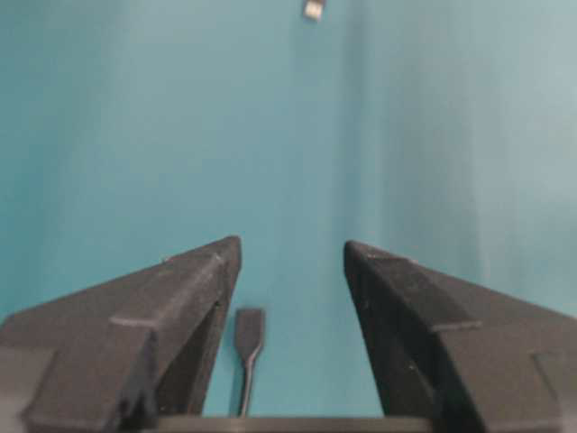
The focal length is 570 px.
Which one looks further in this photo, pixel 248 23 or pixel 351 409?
pixel 248 23

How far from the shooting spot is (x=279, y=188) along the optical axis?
407 mm

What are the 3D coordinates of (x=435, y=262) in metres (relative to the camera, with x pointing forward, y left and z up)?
(0.391, -0.107, -0.034)

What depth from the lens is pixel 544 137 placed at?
0.454m

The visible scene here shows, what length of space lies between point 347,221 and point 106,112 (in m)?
0.193

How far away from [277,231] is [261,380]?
0.326 feet

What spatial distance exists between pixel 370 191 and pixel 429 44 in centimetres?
16.3

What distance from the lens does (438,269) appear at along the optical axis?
15.31 inches

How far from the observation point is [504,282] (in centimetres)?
39.4

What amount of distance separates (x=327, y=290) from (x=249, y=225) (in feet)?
0.226

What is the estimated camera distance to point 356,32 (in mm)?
487

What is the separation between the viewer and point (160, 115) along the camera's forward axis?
16.74 inches

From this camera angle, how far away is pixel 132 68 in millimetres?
441

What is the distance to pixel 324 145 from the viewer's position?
429 millimetres

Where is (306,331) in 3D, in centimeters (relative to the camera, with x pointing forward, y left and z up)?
(35.8, -1.7, -7.4)

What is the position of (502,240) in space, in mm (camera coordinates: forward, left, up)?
(409, -160, -20)

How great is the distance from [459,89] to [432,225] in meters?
0.134

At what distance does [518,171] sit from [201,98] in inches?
9.80

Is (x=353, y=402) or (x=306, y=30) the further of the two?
(x=306, y=30)

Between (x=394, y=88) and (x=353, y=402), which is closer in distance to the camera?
(x=353, y=402)

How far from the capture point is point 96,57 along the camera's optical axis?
17.42 inches
